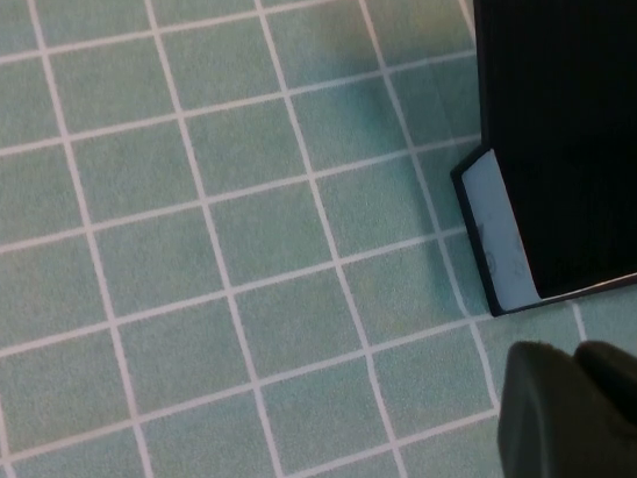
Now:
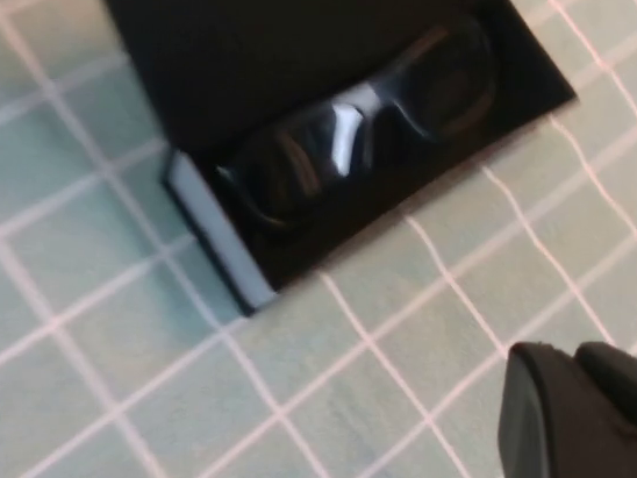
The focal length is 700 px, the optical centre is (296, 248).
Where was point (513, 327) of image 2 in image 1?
out of view
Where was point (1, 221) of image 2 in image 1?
[322, 167]
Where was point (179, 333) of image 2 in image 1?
[433, 307]
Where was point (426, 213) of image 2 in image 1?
out of view
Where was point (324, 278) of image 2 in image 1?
[574, 307]
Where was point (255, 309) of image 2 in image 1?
[502, 311]
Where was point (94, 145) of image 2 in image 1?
[409, 129]
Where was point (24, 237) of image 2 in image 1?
[334, 186]
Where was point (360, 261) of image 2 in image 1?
[609, 302]
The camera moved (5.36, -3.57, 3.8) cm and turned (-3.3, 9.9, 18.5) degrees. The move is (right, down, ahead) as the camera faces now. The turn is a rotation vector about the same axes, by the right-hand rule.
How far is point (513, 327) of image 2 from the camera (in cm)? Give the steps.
In image 1: out of view, so can't triangulate
Depth ≈ 30.0 cm
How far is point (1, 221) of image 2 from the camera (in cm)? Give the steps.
In image 1: (322, 167)
Lens distortion: small
Without the rotation = (322, 167) rotated by (3.3, -9.9, -18.5) degrees = (168, 141)
Parallax in x = 168 − 1 = 167 px
Pixels from centre = 168 − 296 = -128 px
Depth = (focal length × move right − pixels from centre × move ahead) / parallax = (700 × 5.36 − (-128) × 3.8) / 167 = (3752 − (-486.4)) / 167 = 4238.4 / 167 = 25.4 cm
